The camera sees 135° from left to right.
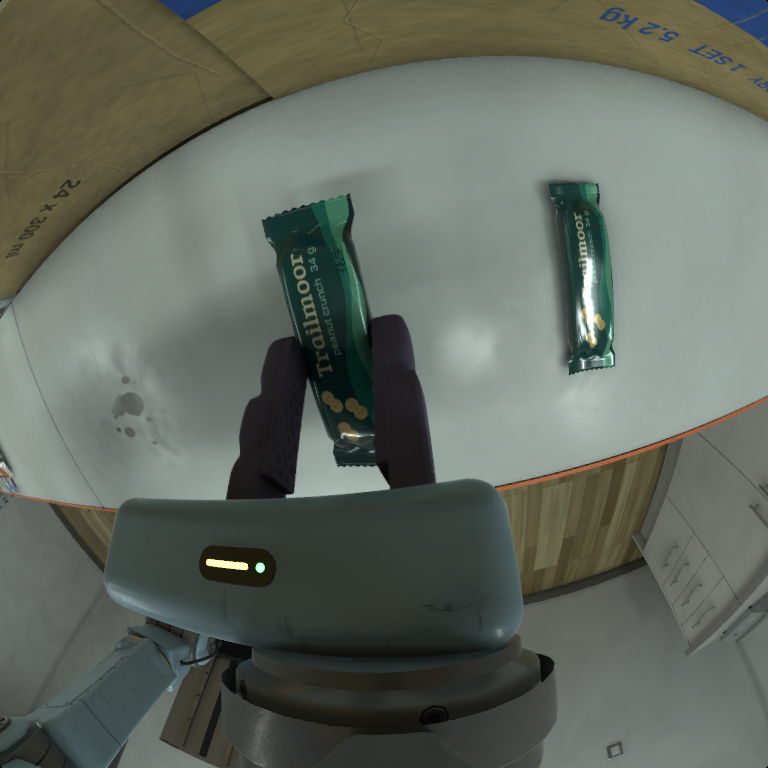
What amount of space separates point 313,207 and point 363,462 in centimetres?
10.4

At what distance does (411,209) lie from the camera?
149 mm

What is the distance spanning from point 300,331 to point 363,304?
24mm

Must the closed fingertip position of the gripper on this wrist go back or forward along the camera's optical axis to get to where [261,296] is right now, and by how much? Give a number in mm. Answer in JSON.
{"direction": "forward", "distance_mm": 55}

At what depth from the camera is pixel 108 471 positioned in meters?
0.25

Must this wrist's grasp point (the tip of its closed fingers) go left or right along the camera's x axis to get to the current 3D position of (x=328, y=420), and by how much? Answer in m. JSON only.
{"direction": "left", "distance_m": 0.018}

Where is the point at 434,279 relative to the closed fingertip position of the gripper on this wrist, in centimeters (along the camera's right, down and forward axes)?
(3.0, -3.6, 4.5)

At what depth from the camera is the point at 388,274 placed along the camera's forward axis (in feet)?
0.54

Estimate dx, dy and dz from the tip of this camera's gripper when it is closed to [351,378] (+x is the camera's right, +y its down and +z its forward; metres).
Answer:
(-0.008, 0.016, 0.000)

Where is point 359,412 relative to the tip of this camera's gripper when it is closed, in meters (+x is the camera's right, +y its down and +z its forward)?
(-0.006, 0.029, 0.005)

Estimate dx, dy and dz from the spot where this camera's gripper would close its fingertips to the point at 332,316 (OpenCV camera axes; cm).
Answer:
(-1.4, -0.5, -0.9)

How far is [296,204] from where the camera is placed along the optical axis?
0.15 metres

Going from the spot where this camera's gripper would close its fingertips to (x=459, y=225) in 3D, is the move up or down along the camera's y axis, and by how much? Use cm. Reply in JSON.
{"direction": "up", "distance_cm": 6.3}

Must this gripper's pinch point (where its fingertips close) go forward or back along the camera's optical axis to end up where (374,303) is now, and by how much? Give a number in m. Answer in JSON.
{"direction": "forward", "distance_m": 0.053}

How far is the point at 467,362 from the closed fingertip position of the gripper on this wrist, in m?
0.08

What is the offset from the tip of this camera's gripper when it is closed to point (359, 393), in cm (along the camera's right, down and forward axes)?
(-0.6, 2.1, 0.2)

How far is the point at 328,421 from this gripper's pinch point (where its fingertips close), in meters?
0.04

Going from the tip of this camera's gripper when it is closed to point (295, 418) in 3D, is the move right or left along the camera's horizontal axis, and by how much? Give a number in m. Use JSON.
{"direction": "left", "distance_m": 0.026}

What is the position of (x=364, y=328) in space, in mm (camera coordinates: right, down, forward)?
(-7, -19, 110)

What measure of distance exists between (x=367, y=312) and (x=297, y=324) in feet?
0.08
